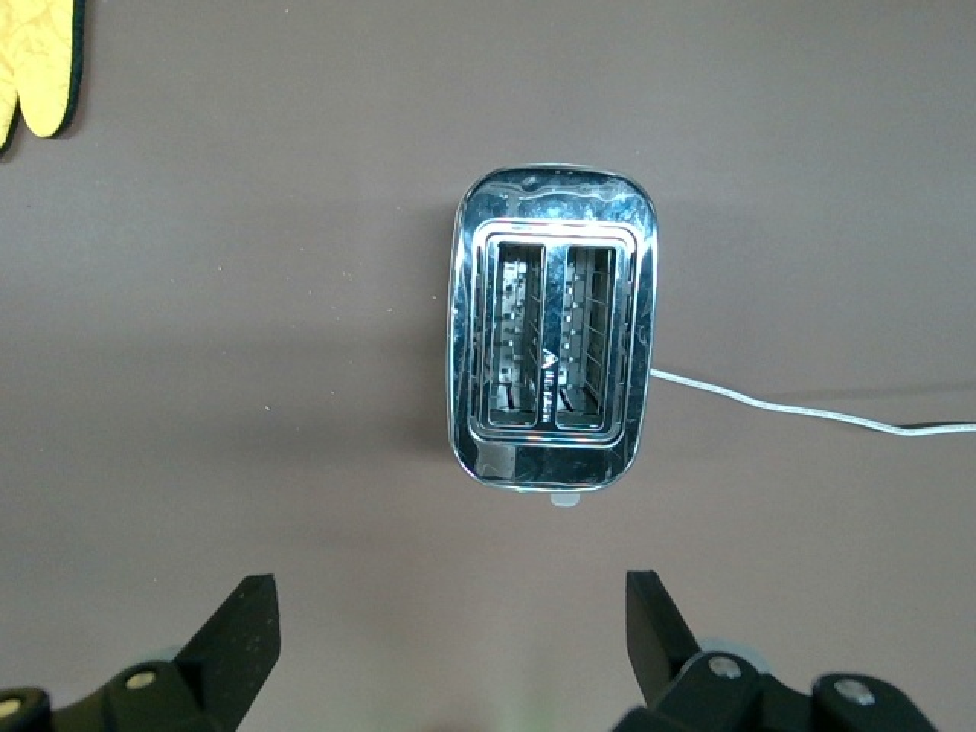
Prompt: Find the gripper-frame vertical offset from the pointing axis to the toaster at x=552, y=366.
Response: 2.8 cm up

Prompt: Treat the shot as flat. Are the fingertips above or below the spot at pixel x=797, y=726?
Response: above

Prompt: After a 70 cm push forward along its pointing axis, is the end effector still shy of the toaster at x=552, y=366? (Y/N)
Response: N

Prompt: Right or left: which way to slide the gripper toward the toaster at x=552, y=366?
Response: right

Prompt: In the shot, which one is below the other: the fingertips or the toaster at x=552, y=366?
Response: the fingertips

